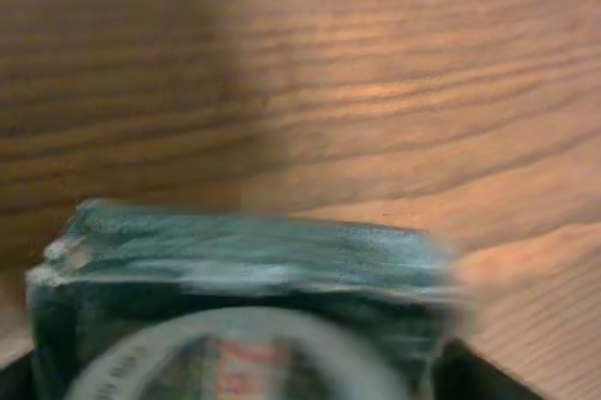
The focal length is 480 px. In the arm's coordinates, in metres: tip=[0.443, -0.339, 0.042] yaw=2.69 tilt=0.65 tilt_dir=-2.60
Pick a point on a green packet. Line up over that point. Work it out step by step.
Green packet: at (242, 331)
Where the gripper would land: (240, 368)
Offset right in the picture: about -0.009 m
Offset up in the picture: about 0.011 m
Picture right, in the arm's axes = (cos(yaw), sin(yaw)) = (cos(2.69), sin(2.69)) = (-0.900, 0.436)
Picture up, in the arm's axes = (-sin(yaw), cos(yaw)) = (-0.436, -0.900)
Move = offset right * picture right + offset up * picture up = -0.009 * (-0.900, 0.436) + 0.011 * (-0.436, -0.900) = (0.003, -0.014) m
New position = tip + move = (0.443, -0.339) + (0.003, -0.014) = (0.446, -0.353) m
Length of the move = sqrt(0.003^2 + (-0.014)^2) = 0.014 m
Lined up already (within 0.02 m)? 0.014 < 0.02, so yes
